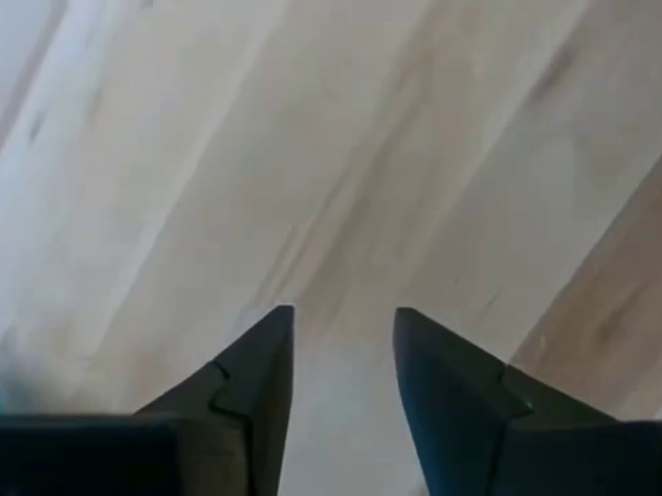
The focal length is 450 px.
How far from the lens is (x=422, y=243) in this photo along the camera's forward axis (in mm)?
158

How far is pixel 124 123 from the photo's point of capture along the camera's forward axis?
177 mm

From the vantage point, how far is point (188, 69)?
0.560 ft

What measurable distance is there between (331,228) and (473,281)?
0.053 meters

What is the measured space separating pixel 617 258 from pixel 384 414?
9.4 cm

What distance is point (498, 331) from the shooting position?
15.5 cm

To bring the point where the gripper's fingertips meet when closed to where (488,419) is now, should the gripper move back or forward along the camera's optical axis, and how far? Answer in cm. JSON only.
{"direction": "back", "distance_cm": 4.6}

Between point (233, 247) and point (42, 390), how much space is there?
113mm

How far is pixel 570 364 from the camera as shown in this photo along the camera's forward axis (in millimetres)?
151

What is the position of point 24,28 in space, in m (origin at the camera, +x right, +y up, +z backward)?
(-0.131, 0.094, -0.184)

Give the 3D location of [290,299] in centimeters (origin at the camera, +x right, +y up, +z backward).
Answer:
(-1.5, -1.9, -16.7)

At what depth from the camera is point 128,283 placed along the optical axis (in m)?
0.179

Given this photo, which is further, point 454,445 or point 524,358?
point 524,358

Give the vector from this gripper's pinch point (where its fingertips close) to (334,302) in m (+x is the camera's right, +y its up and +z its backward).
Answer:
(-0.004, 0.000, -0.055)

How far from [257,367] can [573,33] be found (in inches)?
5.75

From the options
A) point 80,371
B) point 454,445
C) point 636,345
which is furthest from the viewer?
point 80,371

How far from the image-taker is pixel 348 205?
162 millimetres

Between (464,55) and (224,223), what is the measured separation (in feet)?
0.342

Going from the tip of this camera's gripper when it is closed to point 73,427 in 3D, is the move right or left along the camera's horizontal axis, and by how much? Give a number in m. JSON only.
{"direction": "left", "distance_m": 0.026}

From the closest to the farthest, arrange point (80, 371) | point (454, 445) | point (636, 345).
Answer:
point (454, 445)
point (636, 345)
point (80, 371)

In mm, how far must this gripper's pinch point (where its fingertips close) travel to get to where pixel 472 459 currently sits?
46

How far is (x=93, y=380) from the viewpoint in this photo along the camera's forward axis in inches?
7.28

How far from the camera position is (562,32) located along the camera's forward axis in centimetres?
14.7

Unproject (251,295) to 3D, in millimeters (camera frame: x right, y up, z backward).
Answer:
(-31, -18, -170)

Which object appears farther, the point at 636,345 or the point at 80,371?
the point at 80,371

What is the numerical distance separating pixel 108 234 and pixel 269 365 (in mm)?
138
